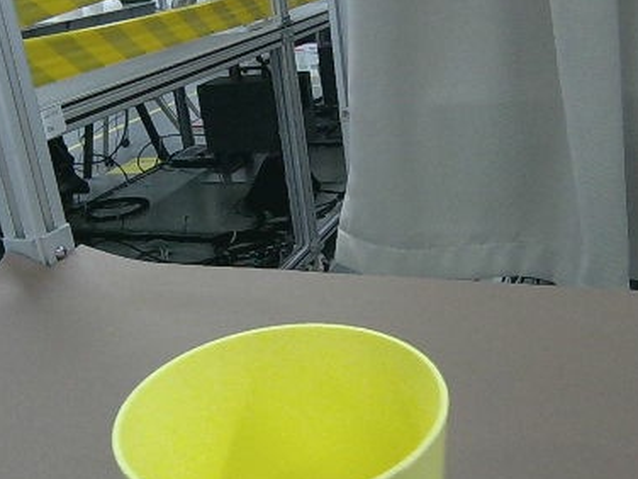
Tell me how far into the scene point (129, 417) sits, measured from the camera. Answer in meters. Its depth is about 0.187 meters.
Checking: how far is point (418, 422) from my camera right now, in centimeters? Around 19.3 centimeters.
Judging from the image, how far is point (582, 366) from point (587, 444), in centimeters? They're about 5.6 centimeters apart.
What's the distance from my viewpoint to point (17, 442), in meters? Estimated at 0.353 meters.
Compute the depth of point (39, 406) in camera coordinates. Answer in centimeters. Point (39, 406) sits about 37.8 centimeters away.
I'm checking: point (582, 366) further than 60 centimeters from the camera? no
